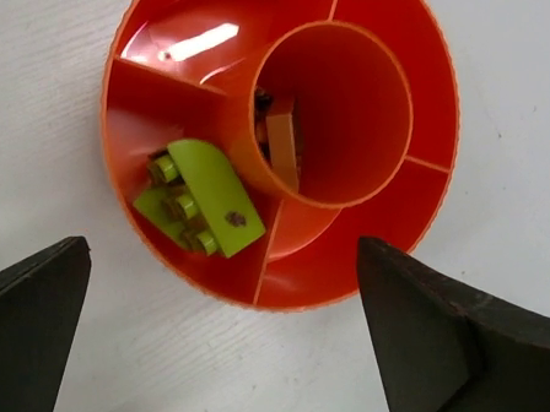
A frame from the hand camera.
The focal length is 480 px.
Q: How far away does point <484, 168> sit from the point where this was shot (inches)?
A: 13.5 inches
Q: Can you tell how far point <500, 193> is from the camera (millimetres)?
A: 351 millimetres
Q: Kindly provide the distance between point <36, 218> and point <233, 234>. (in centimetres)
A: 11.9 centimetres
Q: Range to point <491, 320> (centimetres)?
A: 8.4 centimetres
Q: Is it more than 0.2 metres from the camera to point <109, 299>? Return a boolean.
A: true
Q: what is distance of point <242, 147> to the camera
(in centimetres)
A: 15.9 centimetres
